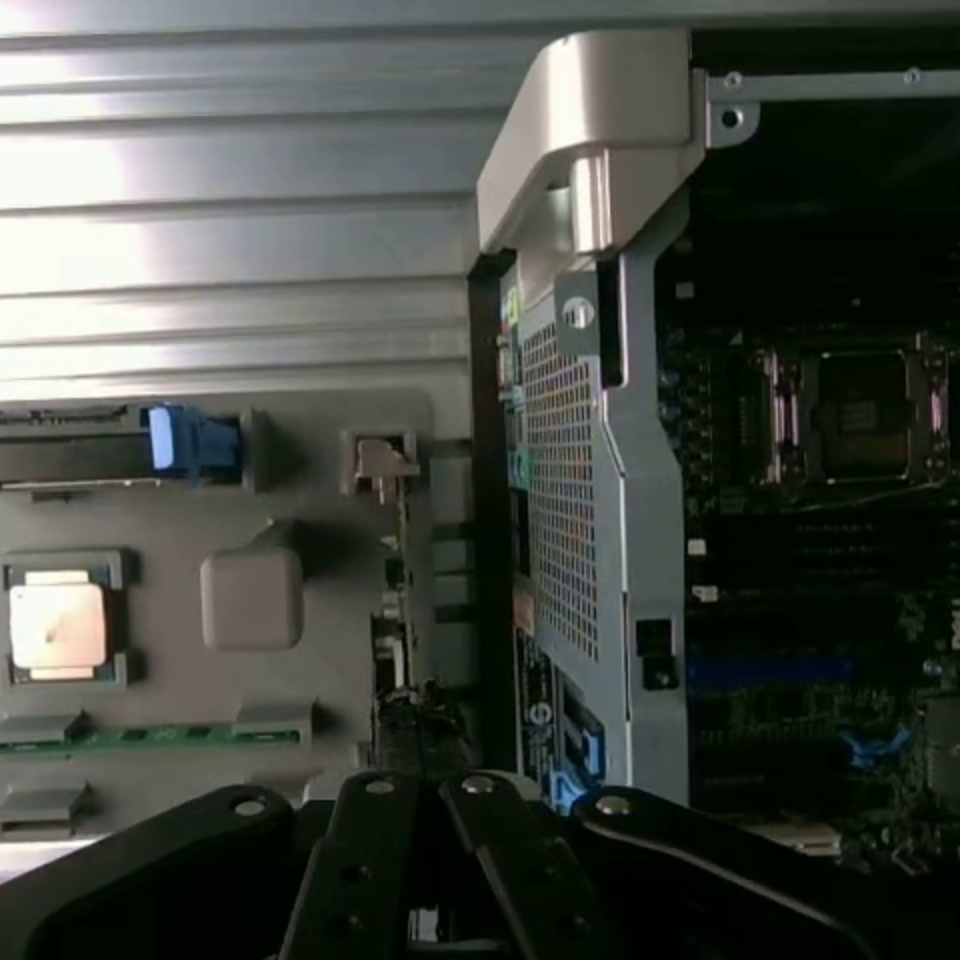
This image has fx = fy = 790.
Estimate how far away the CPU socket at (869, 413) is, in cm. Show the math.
Actual size ≈ 8.6 cm
Edge pixels: (767, 420), (947, 409)
Size in pixels = √((947 − 767)² + (420 − 409)²) = 180 px
Depth = focal length × actual size / size in pixels = 790 × 8.6 / 180 = 37.7 cm
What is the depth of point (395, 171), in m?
0.372
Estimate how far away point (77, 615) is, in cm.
35.3
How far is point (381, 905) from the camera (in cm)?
7.8
